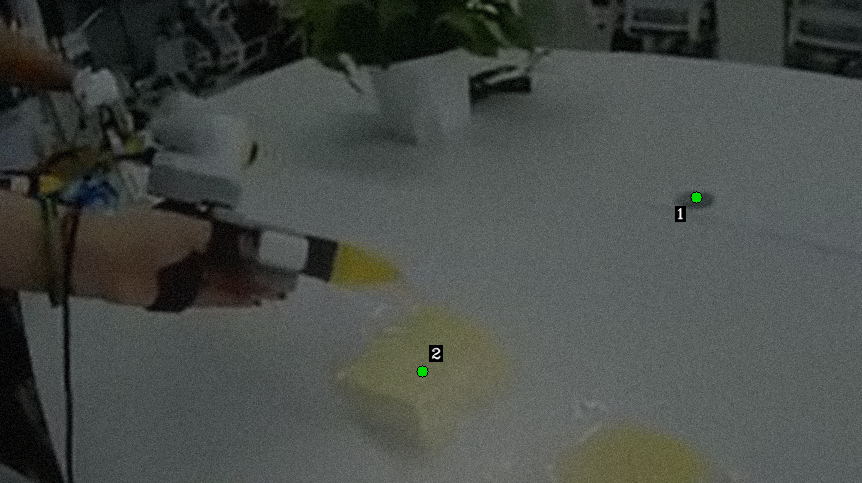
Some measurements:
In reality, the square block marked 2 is 0.10 m wide.
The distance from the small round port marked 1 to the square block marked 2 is 0.36 m.
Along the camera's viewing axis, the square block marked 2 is 0.35 m out.
